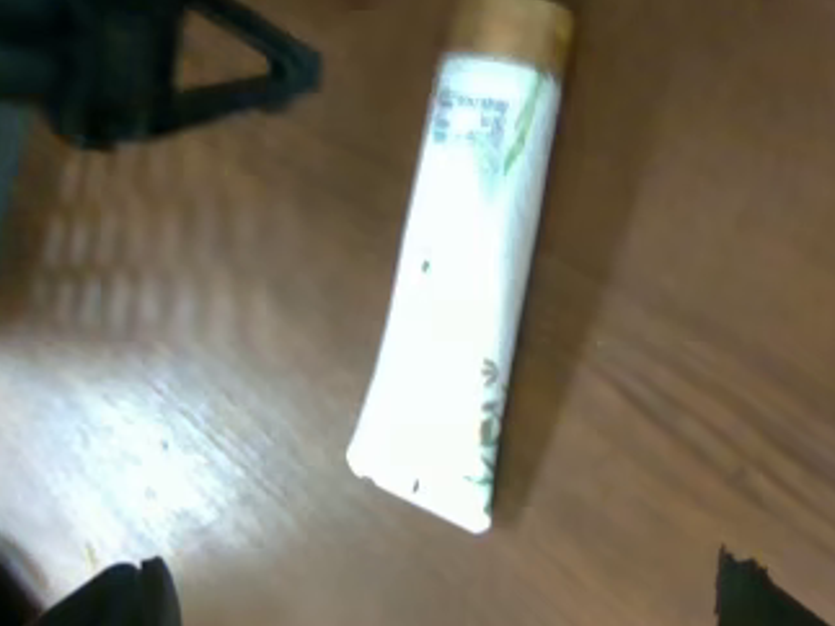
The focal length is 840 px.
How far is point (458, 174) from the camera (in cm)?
33.4
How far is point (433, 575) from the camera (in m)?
0.370
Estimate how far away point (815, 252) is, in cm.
29.9
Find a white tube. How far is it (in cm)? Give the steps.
Position in the image: (422, 451)
Edges: (402, 246), (529, 267)
Size in pixels = √((529 − 402)² + (267 − 246)²) = 129 px
Real size ≈ 5.4 cm
Depth = focal length × real size / size in pixels = 840 × 5.4 / 129 = 35.2 cm
